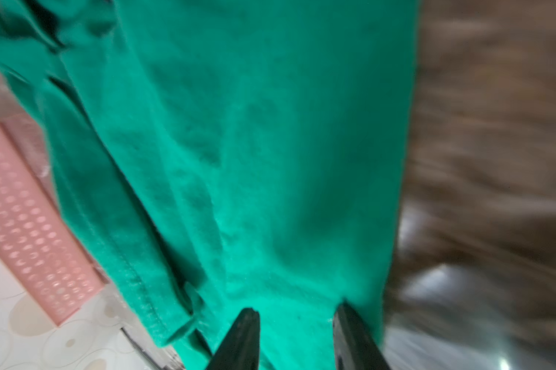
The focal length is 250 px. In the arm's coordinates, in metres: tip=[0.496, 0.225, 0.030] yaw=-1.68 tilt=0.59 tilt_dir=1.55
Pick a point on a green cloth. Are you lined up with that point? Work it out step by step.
Green cloth: pixel (217, 97)
Going straight down, the gripper lands at: (314, 293)
Gap right in the picture ≈ -0.034 m
Gap up in the picture ≈ 0.073 m
Picture right, in the arm's axes = (cos(yaw), sin(yaw)) = (cos(-1.68), sin(-1.68)) = (-0.109, -0.994)
Picture up, in the arm's axes = (-sin(yaw), cos(yaw)) = (0.994, -0.109)
Move = gap right · picture right + gap up · picture up = -0.034 · (-0.109, -0.994) + 0.073 · (0.994, -0.109) = (0.076, 0.026) m
Target = tip + move = (0.496, 0.225) + (0.076, 0.026) = (0.572, 0.251) m
Distance to move = √(0.076² + 0.026²) = 0.080 m
Lined up (within 0.02 m)? 0.080 ≥ 0.02, so no
